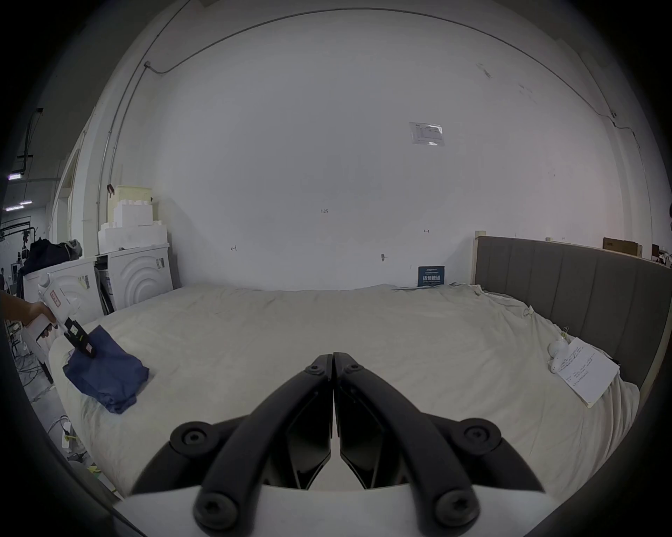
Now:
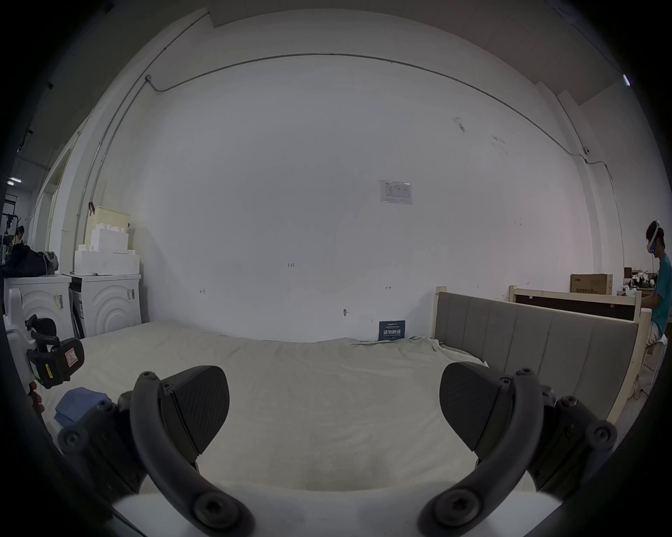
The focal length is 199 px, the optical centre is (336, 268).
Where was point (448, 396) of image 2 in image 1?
on the gripper
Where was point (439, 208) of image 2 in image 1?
[473, 151]
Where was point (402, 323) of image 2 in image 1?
[441, 269]
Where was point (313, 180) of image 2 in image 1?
[340, 125]
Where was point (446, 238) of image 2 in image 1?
[482, 182]
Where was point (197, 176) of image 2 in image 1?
[217, 137]
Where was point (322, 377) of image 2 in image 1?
[365, 319]
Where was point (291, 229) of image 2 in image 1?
[321, 175]
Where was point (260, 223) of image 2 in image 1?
[288, 173]
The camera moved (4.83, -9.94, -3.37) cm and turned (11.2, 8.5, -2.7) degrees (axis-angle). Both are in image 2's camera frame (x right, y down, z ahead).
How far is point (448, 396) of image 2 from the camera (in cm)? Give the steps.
Match in image 1: it moves with the camera, so can't triangulate
Depth ≈ 7.4 cm
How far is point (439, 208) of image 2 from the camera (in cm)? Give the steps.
Match in image 1: (473, 151)
Lens distortion: too large to triangulate
Depth ≈ 126.8 cm
